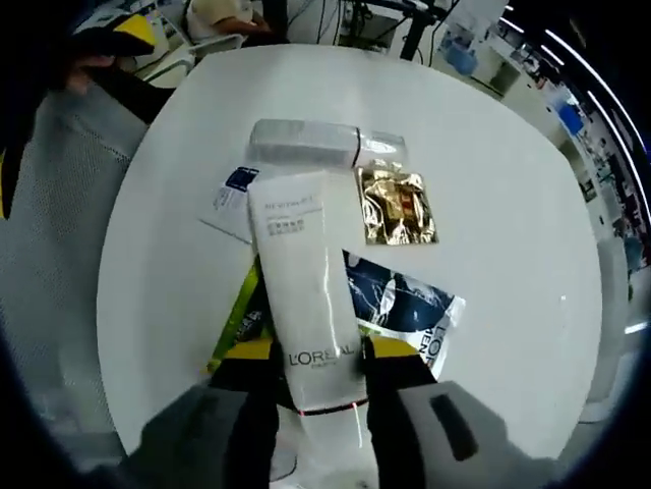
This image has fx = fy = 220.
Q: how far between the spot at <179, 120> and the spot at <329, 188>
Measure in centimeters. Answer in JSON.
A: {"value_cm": 20.3}
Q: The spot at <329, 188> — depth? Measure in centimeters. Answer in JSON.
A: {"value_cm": 15.9}
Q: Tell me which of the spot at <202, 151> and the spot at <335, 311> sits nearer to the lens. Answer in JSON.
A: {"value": "spot at <335, 311>"}
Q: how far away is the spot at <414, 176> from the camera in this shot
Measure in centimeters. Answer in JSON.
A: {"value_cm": 17.4}
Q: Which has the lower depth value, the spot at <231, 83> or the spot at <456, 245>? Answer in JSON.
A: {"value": "spot at <456, 245>"}
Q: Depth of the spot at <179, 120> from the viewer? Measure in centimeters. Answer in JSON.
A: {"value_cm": 17.8}
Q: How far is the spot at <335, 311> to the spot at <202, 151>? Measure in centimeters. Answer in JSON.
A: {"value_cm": 18.1}
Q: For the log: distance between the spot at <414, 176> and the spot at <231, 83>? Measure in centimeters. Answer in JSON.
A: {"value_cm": 25.5}
